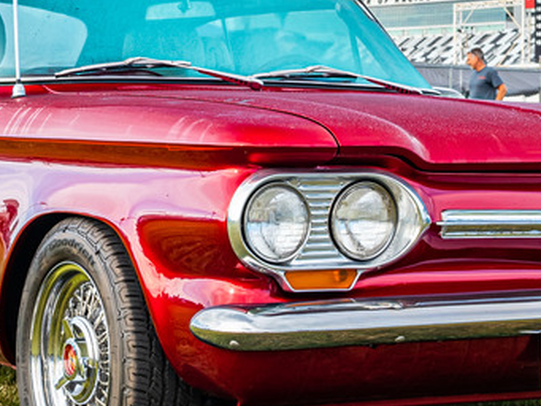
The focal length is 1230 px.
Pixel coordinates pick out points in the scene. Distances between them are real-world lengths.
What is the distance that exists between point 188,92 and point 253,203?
2.50ft

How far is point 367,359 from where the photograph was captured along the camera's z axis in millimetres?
2678

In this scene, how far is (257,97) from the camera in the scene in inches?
121

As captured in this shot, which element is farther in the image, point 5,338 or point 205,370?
point 5,338

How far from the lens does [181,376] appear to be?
2.73m

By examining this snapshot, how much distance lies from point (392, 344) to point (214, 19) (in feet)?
4.99

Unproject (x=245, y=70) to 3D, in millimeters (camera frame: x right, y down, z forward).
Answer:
(-77, -401, 3725)

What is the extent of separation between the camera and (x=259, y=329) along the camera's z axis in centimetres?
252

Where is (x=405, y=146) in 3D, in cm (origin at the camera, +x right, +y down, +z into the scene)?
(29, -12, 265)

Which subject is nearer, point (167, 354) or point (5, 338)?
point (167, 354)

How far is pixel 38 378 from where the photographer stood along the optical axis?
3.22 metres

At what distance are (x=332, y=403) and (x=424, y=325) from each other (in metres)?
0.30

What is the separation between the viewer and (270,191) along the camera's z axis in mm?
2592

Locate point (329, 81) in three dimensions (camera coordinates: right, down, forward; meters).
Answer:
(0.18, -0.37, 3.71)

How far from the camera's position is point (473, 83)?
13080 millimetres

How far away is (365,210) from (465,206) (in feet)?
0.78

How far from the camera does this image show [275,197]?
8.52 feet

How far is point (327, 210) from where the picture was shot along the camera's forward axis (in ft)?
8.56

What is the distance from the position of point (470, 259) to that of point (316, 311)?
419 millimetres

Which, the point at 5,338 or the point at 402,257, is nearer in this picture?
the point at 402,257

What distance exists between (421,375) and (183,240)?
62 cm
